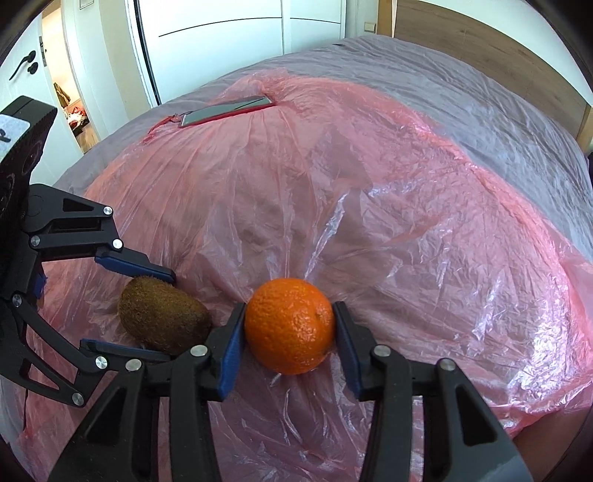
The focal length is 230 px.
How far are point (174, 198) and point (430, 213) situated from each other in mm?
212

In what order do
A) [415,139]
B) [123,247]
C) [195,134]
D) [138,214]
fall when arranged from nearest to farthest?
[123,247]
[138,214]
[415,139]
[195,134]

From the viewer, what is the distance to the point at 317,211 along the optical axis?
0.508 feet

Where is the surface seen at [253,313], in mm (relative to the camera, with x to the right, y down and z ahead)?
(-17, 30, 101)

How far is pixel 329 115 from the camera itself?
21.1cm

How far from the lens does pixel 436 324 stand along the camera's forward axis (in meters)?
0.109

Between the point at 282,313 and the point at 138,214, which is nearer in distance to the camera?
the point at 282,313

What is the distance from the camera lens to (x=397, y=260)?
0.133m

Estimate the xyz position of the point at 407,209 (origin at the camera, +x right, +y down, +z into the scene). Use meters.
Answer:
(0.088, -0.029, 0.153)

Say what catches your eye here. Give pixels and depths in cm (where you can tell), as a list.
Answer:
- wooden headboard [482, 45]
- pink sheet [408, 223]: 14.7 cm
- red case [226, 111]: 31.6 cm
- white door [30, 56]
- orange [290, 330]: 9.2 cm
- grey bedspread [482, 93]

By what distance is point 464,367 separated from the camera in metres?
0.091

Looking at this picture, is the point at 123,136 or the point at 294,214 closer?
the point at 294,214

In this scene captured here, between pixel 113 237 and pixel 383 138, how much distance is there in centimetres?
25.2

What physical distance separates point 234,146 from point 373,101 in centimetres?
18.0

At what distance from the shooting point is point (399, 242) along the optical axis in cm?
13.9

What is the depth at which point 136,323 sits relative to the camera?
4.39 inches

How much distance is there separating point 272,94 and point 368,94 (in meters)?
0.182

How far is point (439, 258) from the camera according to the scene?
13.1 centimetres
